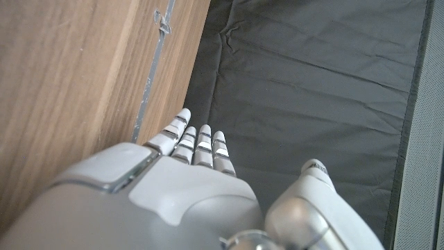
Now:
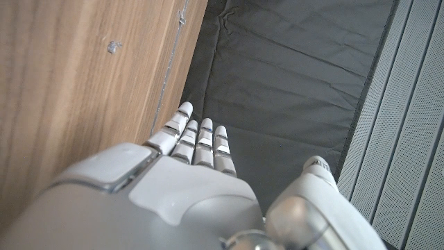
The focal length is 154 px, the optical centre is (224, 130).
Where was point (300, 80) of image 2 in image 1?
[327, 102]
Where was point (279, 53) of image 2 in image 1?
[298, 71]
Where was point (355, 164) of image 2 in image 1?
hidden
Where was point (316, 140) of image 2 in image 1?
[356, 177]
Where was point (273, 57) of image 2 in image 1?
[290, 76]
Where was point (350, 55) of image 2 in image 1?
[385, 67]
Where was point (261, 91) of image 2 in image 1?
[278, 118]
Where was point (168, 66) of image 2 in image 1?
[142, 99]
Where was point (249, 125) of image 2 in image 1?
[266, 163]
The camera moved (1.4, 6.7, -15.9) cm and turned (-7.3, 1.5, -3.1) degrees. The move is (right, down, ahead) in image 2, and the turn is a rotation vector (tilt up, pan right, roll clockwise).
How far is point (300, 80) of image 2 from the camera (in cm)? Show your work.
Same point in image 1: (327, 102)
Lens distortion: small
Without the rotation = (327, 102) rotated by (7.3, -1.5, 3.1) degrees = (326, 87)
Parallax in x = 326 − 300 = 26 px
Pixels from centre = 326 − 224 = 102 px
Depth = (focal length × move right − pixels from centre × move ahead) ÷ parallax = (154 × 1.4 − 102 × (-15.9)) ÷ 26 = (215.6 − (-1621.8)) ÷ 26 = 1837.4 ÷ 26 = 70.7 cm
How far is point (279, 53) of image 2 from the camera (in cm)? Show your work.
Same point in image 1: (298, 71)
Lens distortion: small, but non-square pixels can throw off triangulation
Depth by eye ≈ 69.3 cm
